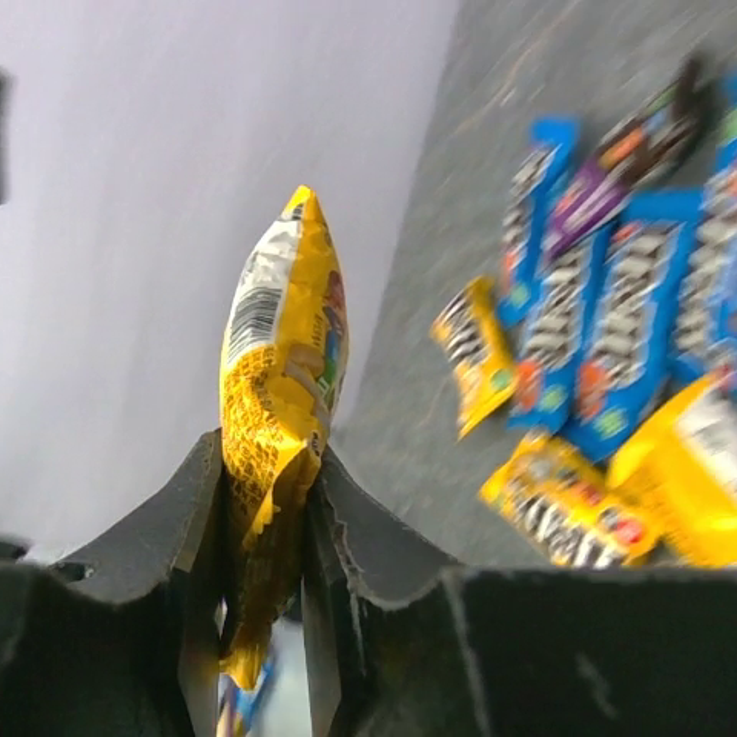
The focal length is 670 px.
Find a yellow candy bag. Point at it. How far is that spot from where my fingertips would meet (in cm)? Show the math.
Where the fingertips would meet: at (262, 445), depth: about 15.0 cm
Yellow candy bag: at (284, 337), depth: about 13.0 cm
Forward = object depth - fingertip depth = 13.0 - 15.0 = -2.0 cm
Right of the fingertips: about 0.4 cm
Down from the fingertips: about -2.3 cm
Distance = sqrt(forward^2 + right^2 + down^2) = sqrt((-2.0)^2 + 0.4^2 + (-2.3)^2) = 3.1 cm
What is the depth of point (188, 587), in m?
0.066
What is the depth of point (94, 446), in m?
0.839
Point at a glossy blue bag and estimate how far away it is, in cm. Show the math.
Position in the image: (556, 131)
Opposite edges: (502, 325), (556, 117)
Size in the image = sqrt((556 - 502)^2 + (325 - 117)^2) = 215 px
Physical size: about 14.2 cm
Depth = focal length * physical size / size in the image = 670 * 14.2 / 215 = 44.3 cm
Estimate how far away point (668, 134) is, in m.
0.317
